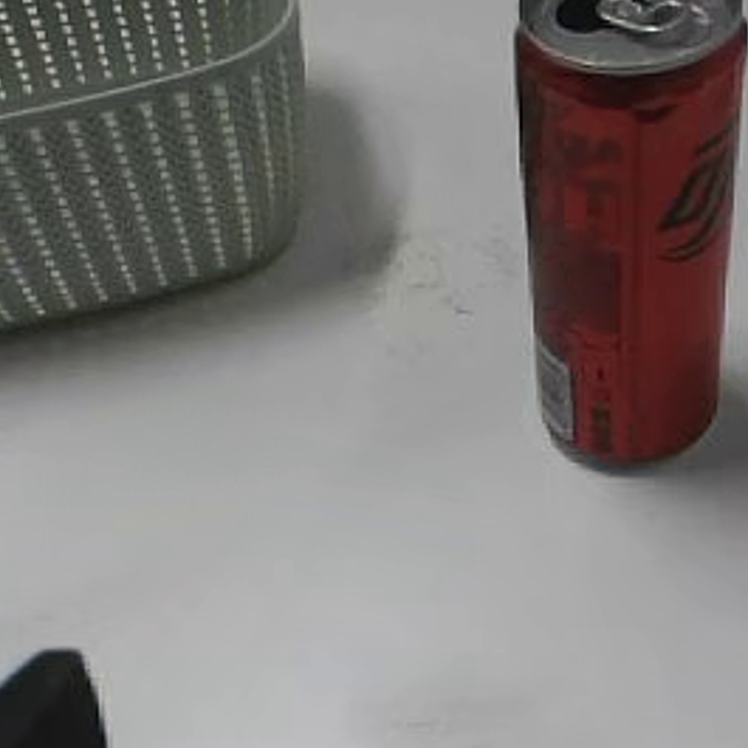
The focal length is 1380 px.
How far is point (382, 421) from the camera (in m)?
0.425
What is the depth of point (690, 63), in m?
0.299
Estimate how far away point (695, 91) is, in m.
0.304
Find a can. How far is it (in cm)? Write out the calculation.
Pixel: (630, 207)
Edges: (523, 206), (732, 206)
Size in the image = 732 − 523 = 209 px
Physical size ≈ 5.1 cm
Distance from the camera = focal length × physical size / size in the image = 1380 × 5.1 / 209 = 33.7 cm
